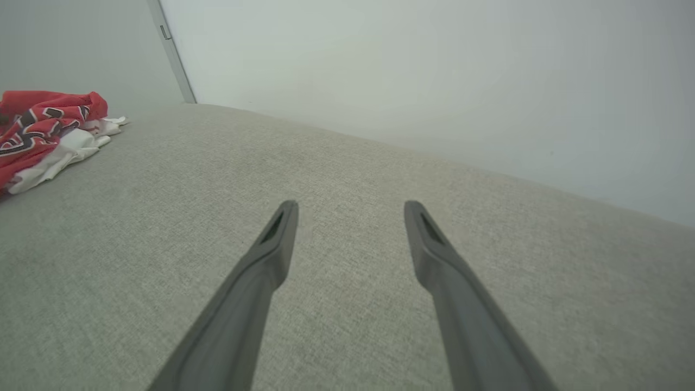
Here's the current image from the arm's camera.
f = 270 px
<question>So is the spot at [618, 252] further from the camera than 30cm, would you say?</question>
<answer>nope</answer>
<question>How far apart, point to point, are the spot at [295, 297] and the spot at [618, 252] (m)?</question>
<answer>About 0.239m.</answer>
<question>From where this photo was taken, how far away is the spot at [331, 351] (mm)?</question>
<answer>I'd say 140mm.</answer>
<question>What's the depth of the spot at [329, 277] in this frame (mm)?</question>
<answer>Maybe 176mm.</answer>
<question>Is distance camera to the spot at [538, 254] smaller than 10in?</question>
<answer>yep</answer>
